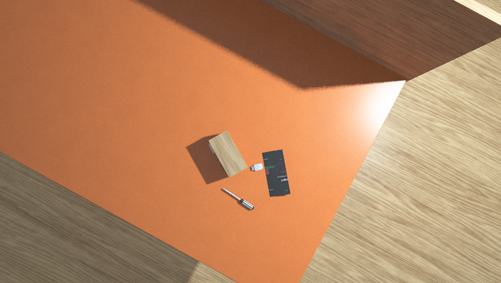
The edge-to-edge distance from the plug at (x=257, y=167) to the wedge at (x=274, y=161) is 0.6 cm.
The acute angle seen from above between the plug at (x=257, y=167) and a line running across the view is 13°.
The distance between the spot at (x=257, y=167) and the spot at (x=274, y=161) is 5.9 cm.
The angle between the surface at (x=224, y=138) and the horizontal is 0°.
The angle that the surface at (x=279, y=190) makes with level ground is 19°.
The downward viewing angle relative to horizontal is 88°.
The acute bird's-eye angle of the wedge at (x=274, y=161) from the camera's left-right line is 80°.
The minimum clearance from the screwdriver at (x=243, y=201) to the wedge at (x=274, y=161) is 6.1 cm.
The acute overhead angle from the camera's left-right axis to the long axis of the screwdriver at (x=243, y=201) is 34°.
